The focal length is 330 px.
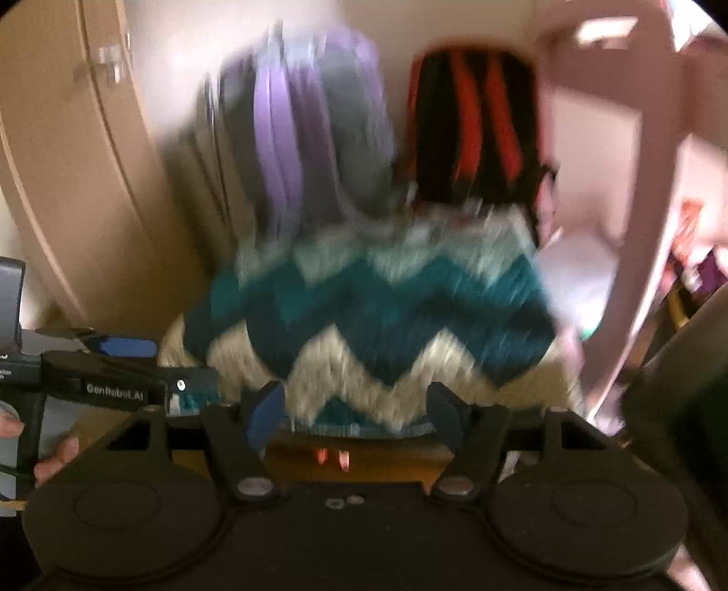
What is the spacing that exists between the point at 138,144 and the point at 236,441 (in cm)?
98.7

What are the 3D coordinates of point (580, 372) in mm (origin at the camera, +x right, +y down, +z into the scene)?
(324, 92, 408)

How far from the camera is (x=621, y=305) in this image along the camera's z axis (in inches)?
12.42

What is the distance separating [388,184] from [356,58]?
0.255 meters

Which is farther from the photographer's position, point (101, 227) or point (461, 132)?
point (101, 227)

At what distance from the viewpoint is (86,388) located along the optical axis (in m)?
0.157

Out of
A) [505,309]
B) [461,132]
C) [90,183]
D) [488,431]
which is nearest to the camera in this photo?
[488,431]

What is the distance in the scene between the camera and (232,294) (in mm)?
596

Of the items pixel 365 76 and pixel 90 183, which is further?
pixel 90 183

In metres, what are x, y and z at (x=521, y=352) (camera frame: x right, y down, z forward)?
(0.202, 0.053, 0.380)

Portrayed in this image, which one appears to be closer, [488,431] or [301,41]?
[488,431]

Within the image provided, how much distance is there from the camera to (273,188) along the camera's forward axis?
554 mm

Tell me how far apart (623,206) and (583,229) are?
0.449 ft

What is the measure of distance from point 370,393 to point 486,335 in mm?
173

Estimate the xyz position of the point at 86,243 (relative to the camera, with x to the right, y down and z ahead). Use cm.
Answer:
(-93.4, -22.6, 88.3)

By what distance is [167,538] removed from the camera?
1.49 inches

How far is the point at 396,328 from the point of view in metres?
0.451

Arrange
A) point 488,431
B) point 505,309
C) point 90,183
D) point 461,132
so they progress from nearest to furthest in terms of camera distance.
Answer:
point 488,431 < point 505,309 < point 461,132 < point 90,183

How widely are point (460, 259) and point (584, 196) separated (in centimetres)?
44.3

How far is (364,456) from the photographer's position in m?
0.692

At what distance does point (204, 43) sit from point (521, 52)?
0.745m

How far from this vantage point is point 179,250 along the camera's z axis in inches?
36.65

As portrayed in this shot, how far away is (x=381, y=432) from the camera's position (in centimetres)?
52.5
